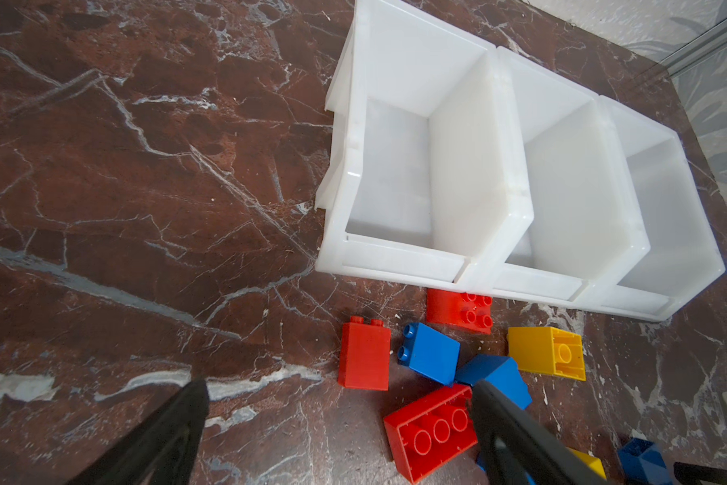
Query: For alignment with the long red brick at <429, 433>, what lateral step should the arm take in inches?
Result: Just about 2.5 inches to the right.
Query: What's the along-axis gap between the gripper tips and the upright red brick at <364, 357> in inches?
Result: Approx. 2.8 inches.
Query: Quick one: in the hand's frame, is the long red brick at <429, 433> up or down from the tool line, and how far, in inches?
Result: The TCP, moving up or down in the end effector's frame to center on the long red brick at <429, 433>, needs to go 4.0 inches down.
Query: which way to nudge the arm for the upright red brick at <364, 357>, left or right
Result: Right, no doubt.
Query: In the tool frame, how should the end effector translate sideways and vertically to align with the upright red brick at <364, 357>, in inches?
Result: It's 0.8 inches to the right and 2.5 inches down in the gripper's frame.
